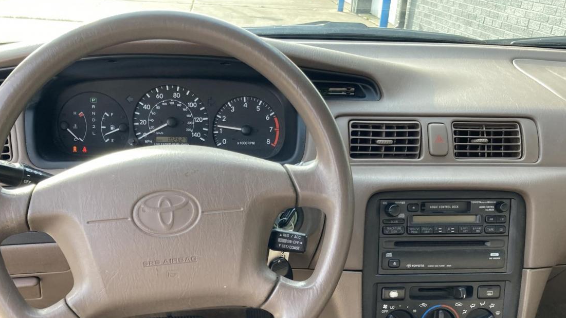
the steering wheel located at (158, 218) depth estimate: 93.3 cm
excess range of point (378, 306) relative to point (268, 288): 23.3 cm
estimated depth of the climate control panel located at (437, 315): 120.0 cm
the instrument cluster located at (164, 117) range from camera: 118.2 cm
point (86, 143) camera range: 119.6 cm
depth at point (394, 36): 133.7 cm
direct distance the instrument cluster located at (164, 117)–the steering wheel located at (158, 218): 28.6 cm
